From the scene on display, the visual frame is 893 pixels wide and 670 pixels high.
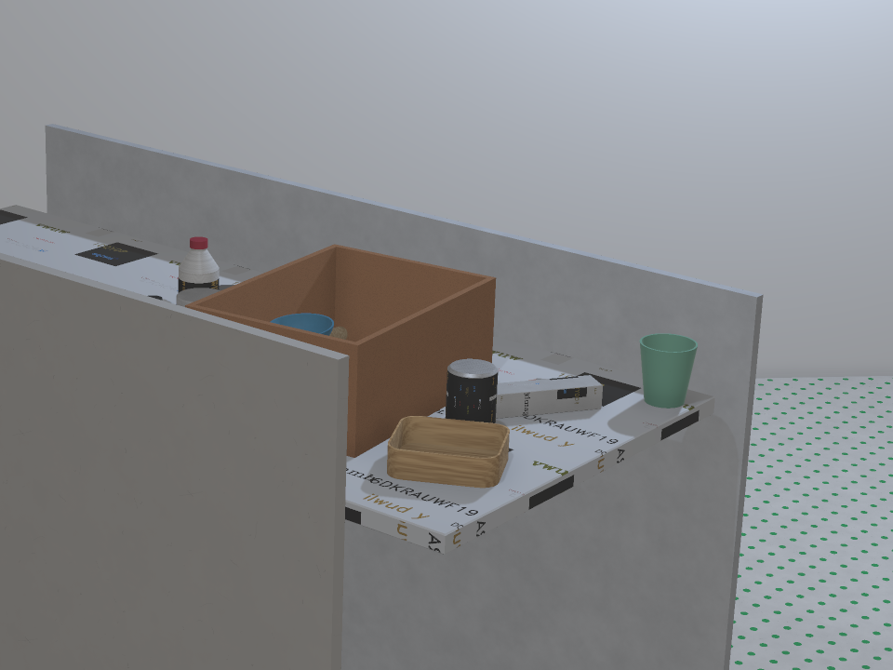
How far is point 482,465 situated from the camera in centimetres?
293.8

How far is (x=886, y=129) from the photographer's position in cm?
573.1

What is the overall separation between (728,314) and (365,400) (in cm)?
68.5

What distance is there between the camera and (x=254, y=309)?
3262 millimetres

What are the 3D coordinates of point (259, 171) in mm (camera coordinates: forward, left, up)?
(5498, 485, 422)

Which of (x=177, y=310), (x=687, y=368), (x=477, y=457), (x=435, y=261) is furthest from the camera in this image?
(x=435, y=261)

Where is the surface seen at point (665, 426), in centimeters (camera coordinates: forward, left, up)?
(322.4, -33.2, -13.9)

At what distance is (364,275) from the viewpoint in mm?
3422

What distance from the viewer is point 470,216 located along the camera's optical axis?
5627 millimetres

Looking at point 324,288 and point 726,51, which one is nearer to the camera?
point 324,288

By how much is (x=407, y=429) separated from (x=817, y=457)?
249.7cm

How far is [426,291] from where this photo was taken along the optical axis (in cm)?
336.9

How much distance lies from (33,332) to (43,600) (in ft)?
1.28

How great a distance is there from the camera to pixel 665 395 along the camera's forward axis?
3.27 meters

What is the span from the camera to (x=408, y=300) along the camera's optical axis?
11.124 ft

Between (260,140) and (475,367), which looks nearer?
(475,367)

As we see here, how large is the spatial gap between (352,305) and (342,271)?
2.29 inches
